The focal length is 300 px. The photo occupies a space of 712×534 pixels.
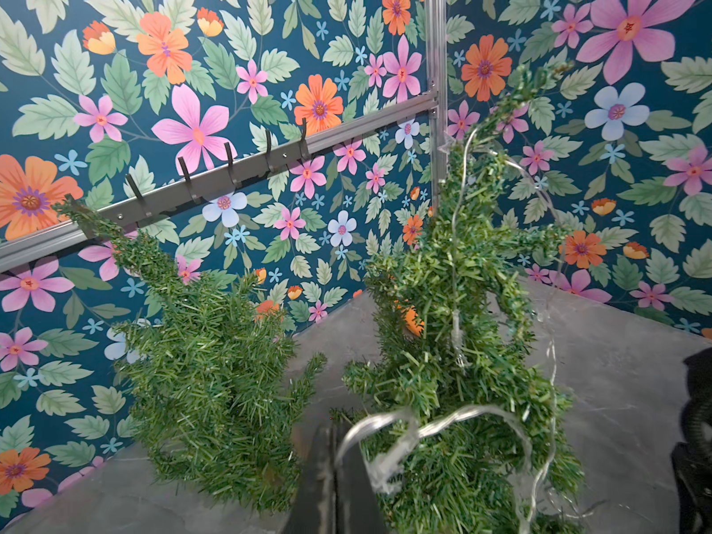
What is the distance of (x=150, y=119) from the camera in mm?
455

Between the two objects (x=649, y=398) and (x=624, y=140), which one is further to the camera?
(x=624, y=140)

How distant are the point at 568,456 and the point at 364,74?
27.21 inches

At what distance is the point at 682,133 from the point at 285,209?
2.301 feet

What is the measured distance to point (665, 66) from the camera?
1.628ft

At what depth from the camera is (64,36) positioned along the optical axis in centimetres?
37.5

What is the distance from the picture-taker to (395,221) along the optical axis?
34.11 inches

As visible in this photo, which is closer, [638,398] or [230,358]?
[230,358]

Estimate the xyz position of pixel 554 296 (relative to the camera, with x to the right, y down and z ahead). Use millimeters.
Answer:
(451, 63, 708)

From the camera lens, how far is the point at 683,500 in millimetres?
278

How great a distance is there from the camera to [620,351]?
56.4cm

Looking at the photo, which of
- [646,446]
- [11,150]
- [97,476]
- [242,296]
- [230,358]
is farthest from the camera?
[97,476]

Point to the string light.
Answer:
(390,418)

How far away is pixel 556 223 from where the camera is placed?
0.72 metres

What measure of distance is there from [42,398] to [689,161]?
3.752 ft

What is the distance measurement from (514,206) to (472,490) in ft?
2.22

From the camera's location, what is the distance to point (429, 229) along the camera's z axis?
0.22 metres

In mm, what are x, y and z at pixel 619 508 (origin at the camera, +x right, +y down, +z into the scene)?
(326, 281, 386)
